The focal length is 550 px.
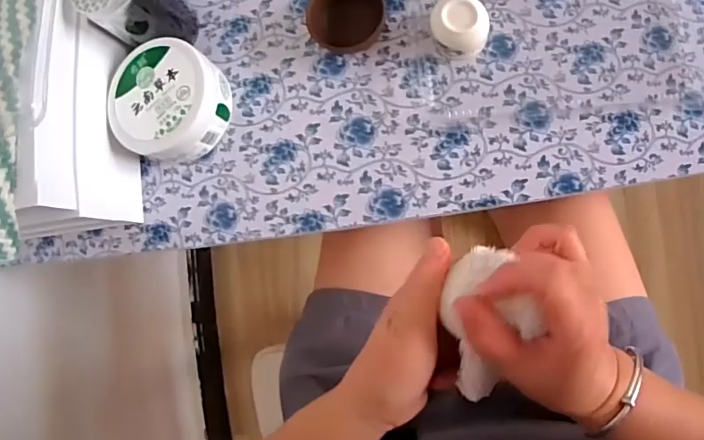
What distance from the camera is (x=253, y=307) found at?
1.08 meters

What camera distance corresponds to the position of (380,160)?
418 mm

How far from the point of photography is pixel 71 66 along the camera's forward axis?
372 millimetres

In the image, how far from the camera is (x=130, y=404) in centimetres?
75.1

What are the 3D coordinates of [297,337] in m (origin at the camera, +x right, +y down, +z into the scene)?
(-0.049, 0.104, 0.478)

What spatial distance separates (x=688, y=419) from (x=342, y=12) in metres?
0.38

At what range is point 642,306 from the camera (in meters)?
0.39

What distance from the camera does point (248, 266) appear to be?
1050 mm

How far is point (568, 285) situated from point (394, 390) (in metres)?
0.10

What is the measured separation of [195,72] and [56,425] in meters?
0.49

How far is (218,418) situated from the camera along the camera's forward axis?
3.355 ft

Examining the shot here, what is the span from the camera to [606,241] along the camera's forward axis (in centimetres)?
41.3

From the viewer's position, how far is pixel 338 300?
18.16 inches

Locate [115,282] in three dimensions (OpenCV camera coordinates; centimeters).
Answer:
(-36.0, 9.9, 77.5)

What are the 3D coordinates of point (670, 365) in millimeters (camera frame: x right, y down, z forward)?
(256, 125, 382)
